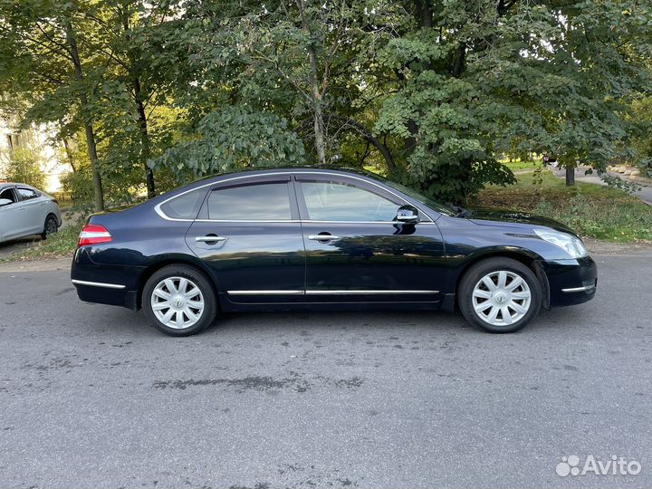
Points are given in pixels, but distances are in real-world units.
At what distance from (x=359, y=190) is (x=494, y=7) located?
17.2ft

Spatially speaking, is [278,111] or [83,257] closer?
[83,257]

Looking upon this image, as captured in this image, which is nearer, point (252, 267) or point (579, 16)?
point (252, 267)

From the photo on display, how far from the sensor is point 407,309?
487 cm

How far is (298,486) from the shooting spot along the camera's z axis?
8.82 feet

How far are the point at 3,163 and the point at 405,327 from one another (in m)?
27.0

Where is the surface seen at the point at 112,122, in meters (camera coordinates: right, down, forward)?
(-4.06, -2.32, 9.81)

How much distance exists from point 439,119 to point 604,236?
3.71 meters

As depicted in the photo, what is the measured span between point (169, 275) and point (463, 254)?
273 centimetres

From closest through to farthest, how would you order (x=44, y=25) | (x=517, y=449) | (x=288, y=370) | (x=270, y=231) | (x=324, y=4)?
1. (x=517, y=449)
2. (x=288, y=370)
3. (x=270, y=231)
4. (x=324, y=4)
5. (x=44, y=25)

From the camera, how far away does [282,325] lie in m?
5.16

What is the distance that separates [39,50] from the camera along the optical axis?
10.8 m

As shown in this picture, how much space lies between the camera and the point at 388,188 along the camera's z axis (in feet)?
16.1

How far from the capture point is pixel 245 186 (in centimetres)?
500

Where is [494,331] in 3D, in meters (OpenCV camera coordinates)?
(1.55, 0.80, 4.72)

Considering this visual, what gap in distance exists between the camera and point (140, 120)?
1101 centimetres

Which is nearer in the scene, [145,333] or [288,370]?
[288,370]

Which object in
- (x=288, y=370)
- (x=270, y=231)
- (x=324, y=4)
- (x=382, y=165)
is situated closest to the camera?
(x=288, y=370)

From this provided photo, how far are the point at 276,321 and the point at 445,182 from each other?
23.8 ft

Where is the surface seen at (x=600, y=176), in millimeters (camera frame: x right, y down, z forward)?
(4834, -1202, 9062)

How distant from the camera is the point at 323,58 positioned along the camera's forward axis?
8.65 m

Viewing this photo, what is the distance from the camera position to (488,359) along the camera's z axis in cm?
418

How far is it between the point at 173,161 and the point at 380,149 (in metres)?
5.44
